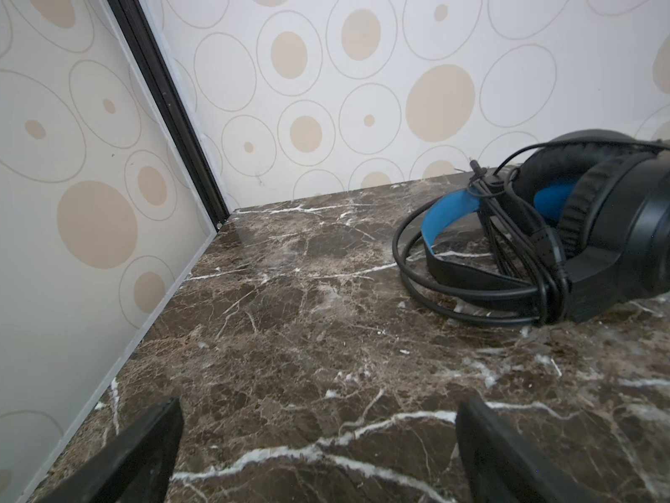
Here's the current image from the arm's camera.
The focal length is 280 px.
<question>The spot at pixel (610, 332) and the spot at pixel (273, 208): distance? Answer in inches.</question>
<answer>17.8in</answer>
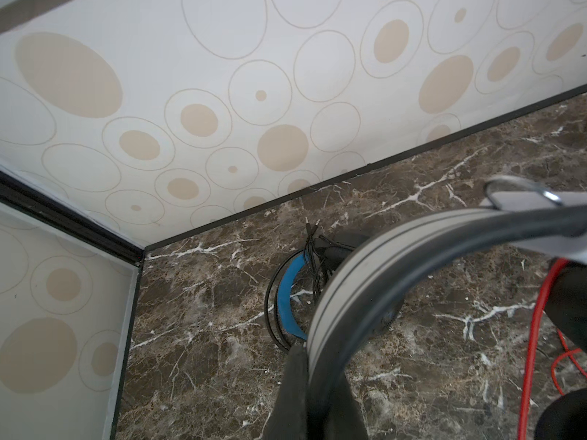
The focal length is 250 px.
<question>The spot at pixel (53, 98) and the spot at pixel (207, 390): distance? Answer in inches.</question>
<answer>18.2in</answer>
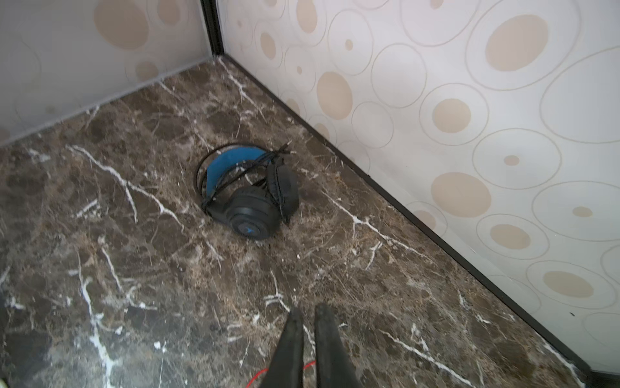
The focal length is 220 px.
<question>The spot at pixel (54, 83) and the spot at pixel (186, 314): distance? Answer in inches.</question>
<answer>22.2in</answer>
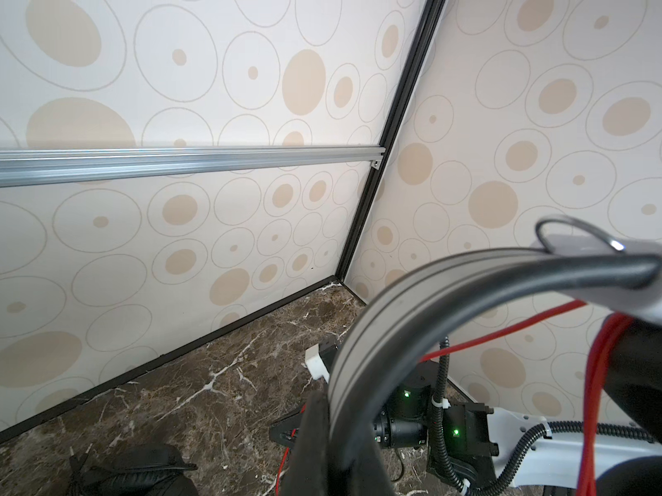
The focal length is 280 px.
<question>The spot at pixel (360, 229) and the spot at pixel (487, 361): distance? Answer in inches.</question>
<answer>20.0in</answer>
